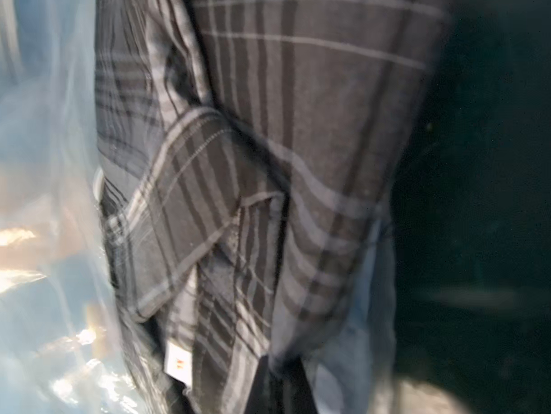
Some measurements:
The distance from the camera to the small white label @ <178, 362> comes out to 13 cm.
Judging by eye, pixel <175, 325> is 13 cm from the camera.
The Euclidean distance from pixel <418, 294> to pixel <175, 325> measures 10 cm.
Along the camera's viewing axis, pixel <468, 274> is 7 cm out.
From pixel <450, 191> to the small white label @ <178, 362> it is 12 cm.
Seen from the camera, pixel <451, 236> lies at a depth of 7 cm.
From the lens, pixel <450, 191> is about 7 cm away.
